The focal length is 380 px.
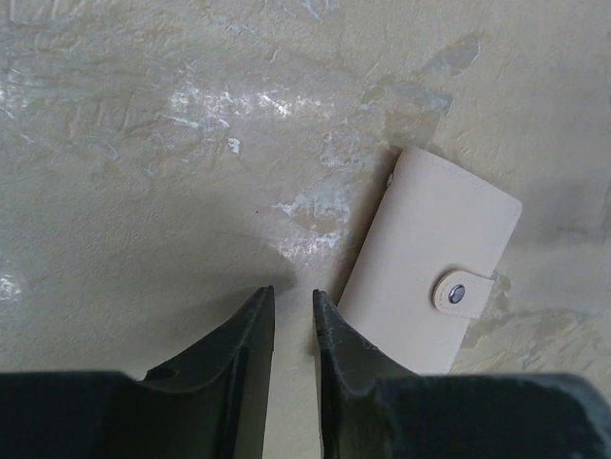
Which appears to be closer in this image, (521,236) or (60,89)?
(60,89)

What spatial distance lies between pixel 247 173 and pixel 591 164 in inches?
8.51

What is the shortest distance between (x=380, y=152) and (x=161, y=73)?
0.09 meters

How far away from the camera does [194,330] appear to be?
147 mm

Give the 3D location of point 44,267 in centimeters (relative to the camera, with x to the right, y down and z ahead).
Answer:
(-8.3, 1.2, 12.0)

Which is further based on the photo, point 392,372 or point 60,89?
point 60,89

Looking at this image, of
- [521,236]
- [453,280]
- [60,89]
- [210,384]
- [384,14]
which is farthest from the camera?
[521,236]

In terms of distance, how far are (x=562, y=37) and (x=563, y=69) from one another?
16 millimetres

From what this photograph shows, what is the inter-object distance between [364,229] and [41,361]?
13.0cm

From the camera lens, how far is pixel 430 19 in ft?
0.50

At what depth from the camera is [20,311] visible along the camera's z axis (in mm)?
120

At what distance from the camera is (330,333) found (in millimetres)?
96

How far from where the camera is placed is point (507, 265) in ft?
0.72

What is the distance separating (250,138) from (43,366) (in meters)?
0.10

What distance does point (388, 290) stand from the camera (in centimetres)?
16.2

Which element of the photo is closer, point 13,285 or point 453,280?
point 13,285

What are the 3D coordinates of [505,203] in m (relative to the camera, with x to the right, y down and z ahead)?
(0.094, -0.012, 0.175)

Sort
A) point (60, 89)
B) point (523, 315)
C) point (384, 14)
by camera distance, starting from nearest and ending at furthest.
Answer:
point (60, 89) → point (384, 14) → point (523, 315)

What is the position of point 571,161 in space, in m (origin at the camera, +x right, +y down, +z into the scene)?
(0.157, -0.040, 0.218)

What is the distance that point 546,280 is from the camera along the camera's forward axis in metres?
0.24

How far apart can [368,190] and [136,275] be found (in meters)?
0.10

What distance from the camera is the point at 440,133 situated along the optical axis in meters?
0.17

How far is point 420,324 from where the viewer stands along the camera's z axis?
17.3 centimetres
